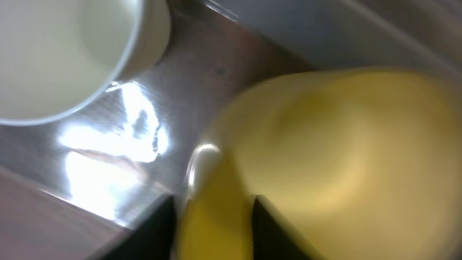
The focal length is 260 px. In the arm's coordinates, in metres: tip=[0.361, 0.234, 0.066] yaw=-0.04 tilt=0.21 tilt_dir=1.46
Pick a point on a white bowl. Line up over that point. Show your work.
White bowl: pixel (86, 21)
Where the gripper would land: (208, 149)
Error right in the image ≈ -0.072 m
Error up in the image ≈ 0.079 m
Image right, in the arm's axes = (cos(yaw), sin(yaw)) = (cos(-0.04), sin(-0.04)) = (0.999, -0.040)
Image up, in the arm's axes = (-sin(yaw), cos(yaw)) = (0.040, 0.999)
Move = error right * image right + error up * image up = -0.072 * (0.999, -0.040) + 0.079 * (0.040, 0.999) = (-0.069, 0.082) m
Target = tip + move = (0.361, 0.234) + (-0.069, 0.082) = (0.292, 0.316) m
Length of the move = sqrt((-0.069)^2 + 0.082^2) = 0.107 m
Already lined up (within 0.02 m)? 0.107 >= 0.02, so no
